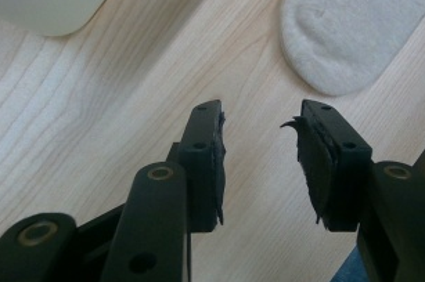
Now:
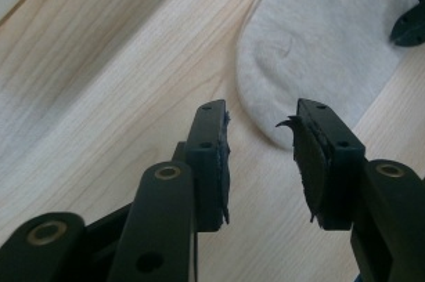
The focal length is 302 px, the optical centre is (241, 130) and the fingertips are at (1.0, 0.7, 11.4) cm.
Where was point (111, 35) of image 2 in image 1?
[180, 8]
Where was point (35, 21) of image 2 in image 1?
[124, 2]
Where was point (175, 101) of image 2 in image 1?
[231, 58]
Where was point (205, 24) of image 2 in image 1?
out of view
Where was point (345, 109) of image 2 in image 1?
[373, 59]
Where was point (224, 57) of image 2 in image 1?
[270, 20]
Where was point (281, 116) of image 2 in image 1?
[319, 66]
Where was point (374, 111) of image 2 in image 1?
[400, 59]
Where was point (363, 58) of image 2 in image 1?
[387, 14]
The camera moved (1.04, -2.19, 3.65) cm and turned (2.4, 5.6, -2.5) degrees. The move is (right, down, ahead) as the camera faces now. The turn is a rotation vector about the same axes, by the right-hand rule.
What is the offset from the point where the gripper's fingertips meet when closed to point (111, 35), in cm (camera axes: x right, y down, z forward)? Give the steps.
In image 1: (180, 8)
Lens distortion: small
Corrected for the turn = (180, 8) rotated by (-2.4, -5.6, 2.5) degrees = (155, 17)
Disparity in x = 155 - 111 = 44 px
Pixels from centre = 155 - 241 = -86 px
Depth = (focal length * move right - pixels from centre * move ahead) / disparity = (302 * 1.04 - (-86) * 3.65) / 44 = (314.08 - (-313.9)) / 44 = 627.98 / 44 = 14.3 cm
Right of the camera = (x - centre x) * depth / focal length = (111 - 241) * 14.3 / 302 = -6.2 cm
Down from the camera = (y - centre y) * depth / focal length = (35 - 130) * 14.3 / 302 = -4.5 cm
From the fingertips = (right, down, depth) - fingertips = (-6.2, -4.5, 14.3) - (1.0, 0.7, 11.4) = (-7.2, -5.2, 2.9) cm
Between the fingers? no
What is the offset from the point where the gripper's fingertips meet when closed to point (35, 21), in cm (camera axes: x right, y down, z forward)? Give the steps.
In image 1: (124, 2)
Lens distortion: small
Corrected for the turn = (124, 2) rotated by (-2.4, -5.6, 2.5) degrees = (97, 6)
Disparity in x = 97 - 35 = 62 px
Pixels from centre = 97 - 241 = -144 px
Depth = (focal length * move right - pixels from centre * move ahead) / disparity = (302 * 1.04 - (-144) * 3.65) / 62 = (314.08 - (-525.6)) / 62 = 839.68 / 62 = 13.5 cm
Right of the camera = (x - centre x) * depth / focal length = (35 - 241) * 13.5 / 302 = -9.2 cm
Down from the camera = (y - centre y) * depth / focal length = (21 - 130) * 13.5 / 302 = -4.9 cm
From the fingertips = (right, down, depth) - fingertips = (-9.2, -4.9, 13.5) - (1.0, 0.7, 11.4) = (-10.2, -5.6, 2.1) cm
Between the fingers? no
